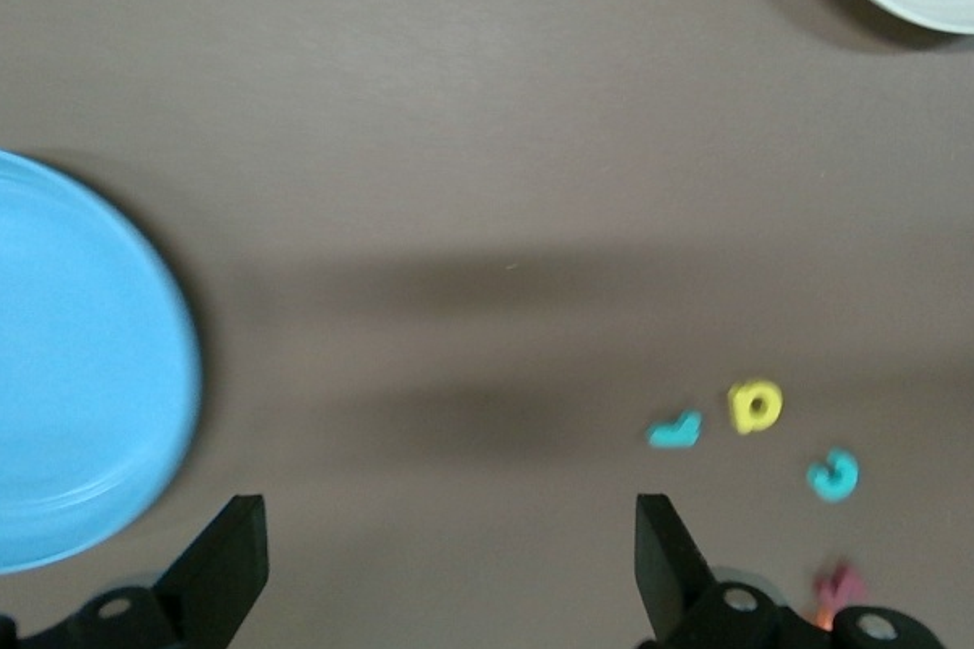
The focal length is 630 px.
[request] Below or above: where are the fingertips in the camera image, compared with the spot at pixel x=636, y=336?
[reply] below
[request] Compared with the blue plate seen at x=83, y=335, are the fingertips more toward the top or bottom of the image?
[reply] bottom
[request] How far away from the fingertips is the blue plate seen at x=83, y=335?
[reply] 22.7 centimeters
